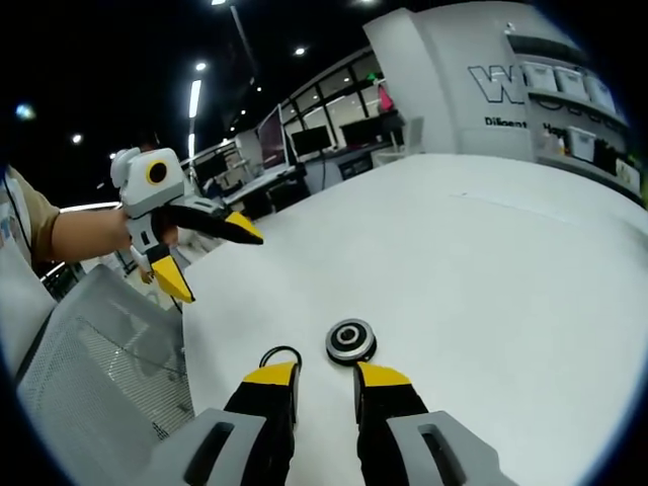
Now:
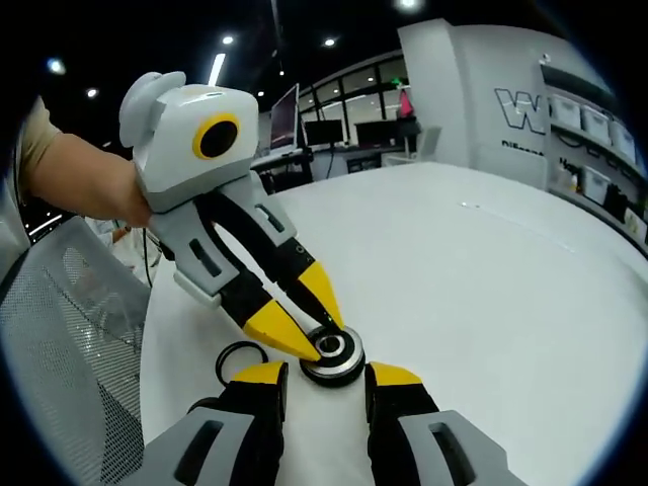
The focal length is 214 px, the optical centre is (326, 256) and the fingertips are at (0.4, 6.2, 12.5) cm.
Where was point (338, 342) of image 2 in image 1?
[354, 332]
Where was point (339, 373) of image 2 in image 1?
[356, 354]
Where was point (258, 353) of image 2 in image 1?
[292, 353]
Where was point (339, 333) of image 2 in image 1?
[354, 325]
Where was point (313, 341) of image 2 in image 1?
[335, 333]
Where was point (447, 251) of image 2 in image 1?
[440, 242]
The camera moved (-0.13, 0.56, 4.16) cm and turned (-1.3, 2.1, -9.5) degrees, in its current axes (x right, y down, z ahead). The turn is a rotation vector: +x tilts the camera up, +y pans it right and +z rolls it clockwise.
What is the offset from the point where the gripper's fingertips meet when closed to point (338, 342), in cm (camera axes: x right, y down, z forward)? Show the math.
Same point in image 1: (354, 332)
Lens distortion: small
With the camera's turn undone = (354, 332) rotated by (1.3, -2.1, 9.5) degrees = (334, 329)
Disparity in y = 329 - 342 = -13 px
Pixels from centre = 329 - 256 = 73 px
Depth = (focal length * move down - pixels from centre * move ahead) / disparity = (214 * 0.56 - 73 * 4.16) / (-13) = (119.84 - 303.68) / (-13) = -183.84 / (-13) = 14.1 cm
Right of the camera ≈ 0.8 cm
Down from the camera ≈ 6.0 cm
From the fingertips = (right, down, depth) - fingertips = (0.8, 6.0, 14.1) - (0.4, 6.2, 12.5) = (0.4, -0.2, 1.6) cm
Between the fingers? no
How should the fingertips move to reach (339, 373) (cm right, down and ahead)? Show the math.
Same point in image 1: (356, 354)
Lens distortion: significant, but it mostly cancels in the depth
With the camera's turn undone = (356, 354) rotated by (1.3, -2.1, 9.5) degrees = (332, 351)
Disparity in y = 351 - 373 = -22 px
Pixels from centre = 351 - 256 = 95 px
Depth = (focal length * move down - pixels from centre * move ahead) / disparity = (214 * 0.56 - 95 * 4.16) / (-22) = (119.84 - 395.2) / (-22) = -275.36 / (-22) = 12.5 cm
Right of the camera ≈ 0.8 cm
Down from the camera ≈ 7.6 cm
From the fingertips = (right, down, depth) - fingertips = (0.8, 7.6, 12.5) - (0.4, 6.2, 12.5) = (0.4, 1.4, 0.0) cm
Between the fingers? maybe
